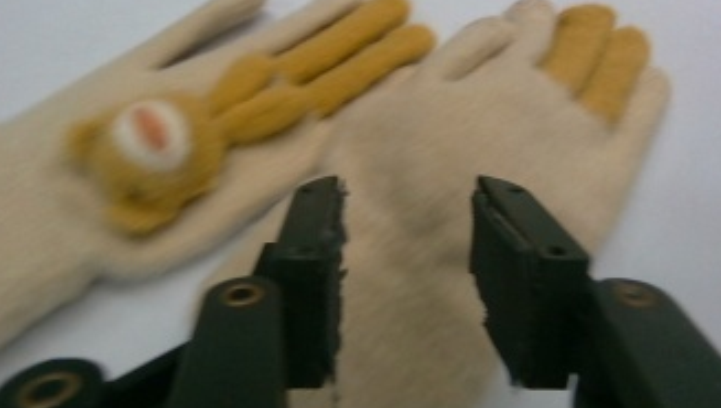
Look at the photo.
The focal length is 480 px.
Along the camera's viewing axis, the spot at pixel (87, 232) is 13.7cm out.
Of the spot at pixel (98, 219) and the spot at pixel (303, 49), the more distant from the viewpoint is the spot at pixel (303, 49).
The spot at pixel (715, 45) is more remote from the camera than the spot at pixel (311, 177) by 5.1cm.
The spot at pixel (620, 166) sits 16.3cm from the camera.
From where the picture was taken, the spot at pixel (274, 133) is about 16.0cm away.
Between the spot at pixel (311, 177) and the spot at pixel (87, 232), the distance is 6.8cm.
